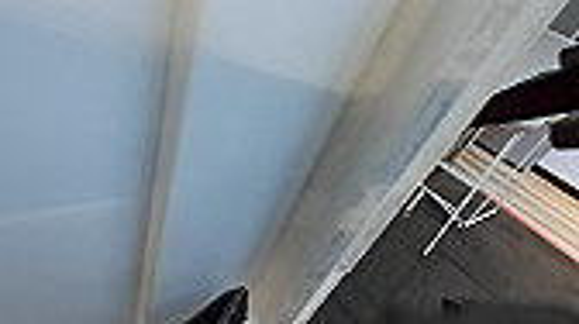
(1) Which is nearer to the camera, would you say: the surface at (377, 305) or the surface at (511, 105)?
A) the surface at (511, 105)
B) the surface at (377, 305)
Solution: A
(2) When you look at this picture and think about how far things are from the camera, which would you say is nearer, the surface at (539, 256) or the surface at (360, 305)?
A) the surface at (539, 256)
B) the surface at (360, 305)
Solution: B
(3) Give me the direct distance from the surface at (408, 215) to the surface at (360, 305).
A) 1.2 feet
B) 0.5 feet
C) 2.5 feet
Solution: C
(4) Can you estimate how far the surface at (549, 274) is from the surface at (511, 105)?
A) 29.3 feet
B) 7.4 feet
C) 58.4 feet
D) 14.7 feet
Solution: B
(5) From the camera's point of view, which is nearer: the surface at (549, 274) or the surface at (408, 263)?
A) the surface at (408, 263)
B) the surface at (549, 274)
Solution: A
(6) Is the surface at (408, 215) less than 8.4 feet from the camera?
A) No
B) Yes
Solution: B
